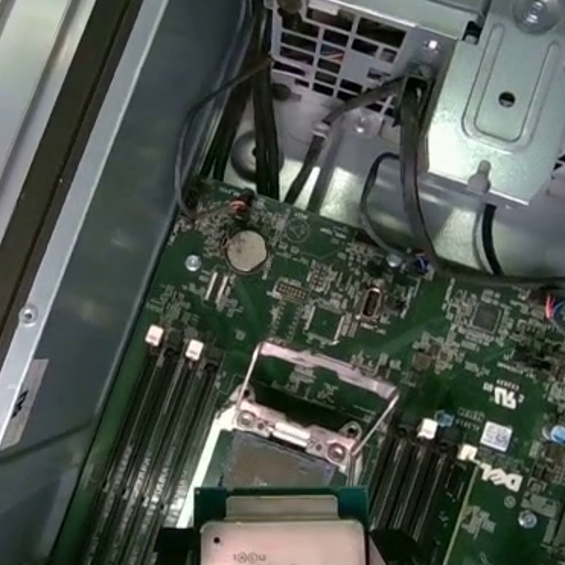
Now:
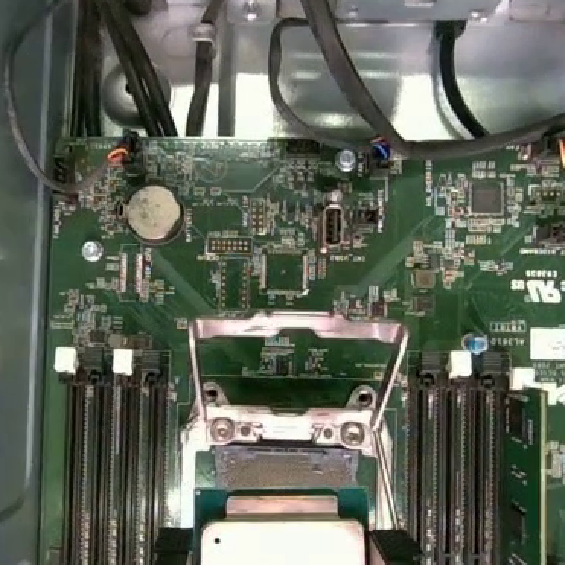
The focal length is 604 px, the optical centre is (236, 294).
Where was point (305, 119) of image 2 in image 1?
[373, 217]
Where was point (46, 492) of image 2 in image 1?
[105, 423]
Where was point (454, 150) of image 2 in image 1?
[474, 277]
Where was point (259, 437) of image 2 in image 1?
[270, 434]
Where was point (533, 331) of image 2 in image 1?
[488, 423]
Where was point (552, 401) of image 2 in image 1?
[484, 477]
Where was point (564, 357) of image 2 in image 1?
[503, 449]
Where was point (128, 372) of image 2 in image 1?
[195, 358]
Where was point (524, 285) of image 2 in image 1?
[492, 389]
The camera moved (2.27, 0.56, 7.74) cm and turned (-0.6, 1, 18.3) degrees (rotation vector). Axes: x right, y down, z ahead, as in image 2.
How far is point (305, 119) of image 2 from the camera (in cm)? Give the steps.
Same point in image 1: (373, 217)
Lens distortion: small
Without the rotation = (373, 217) rotated by (0.6, -1, -18.3) degrees = (330, 174)
Disparity in y = 174 − 119 = 55 px
Pixels from centre = 174 − 294 = -120 px
Depth = (focal length × move down − pixels from centre × move ahead) ÷ disparity = (604 × 0.56 − (-120) × 7.74) ÷ 55 = (338.24 − (-928.8)) ÷ 55 = 1267.04 ÷ 55 = 23.0 cm
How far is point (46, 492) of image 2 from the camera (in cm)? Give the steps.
Same point in image 1: (105, 423)
Lens distortion: small
Without the rotation = (105, 423) rotated by (0.6, -1, -18.3) degrees = (141, 453)
Disparity in x = 141 − 46 = 95 px
Pixels from centre = 141 − 236 = -95 px
Depth = (focal length × move right − pixels from centre × move ahead) ÷ disparity = (604 × 2.27 − (-95) × 7.74) ÷ 95 = (1371.08 − (-735.3)) ÷ 95 = 2106.38 ÷ 95 = 22.2 cm
